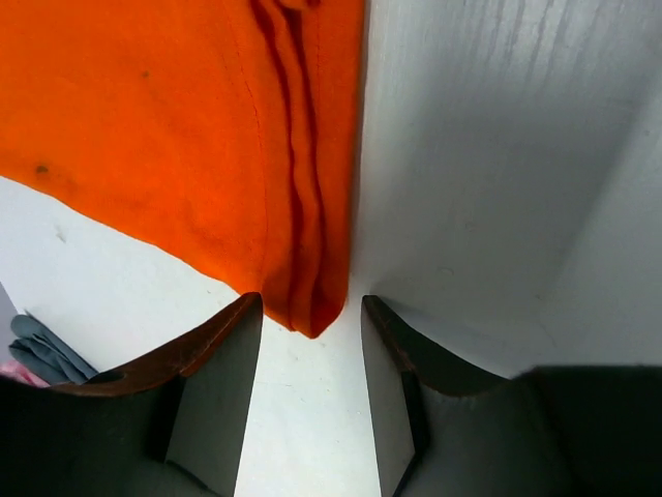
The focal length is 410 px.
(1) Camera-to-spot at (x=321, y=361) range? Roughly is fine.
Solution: 19 centimeters
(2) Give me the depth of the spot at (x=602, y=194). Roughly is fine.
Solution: 9 centimeters
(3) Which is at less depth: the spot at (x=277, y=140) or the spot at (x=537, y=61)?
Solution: the spot at (x=537, y=61)
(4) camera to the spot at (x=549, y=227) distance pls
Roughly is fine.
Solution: 10 centimeters
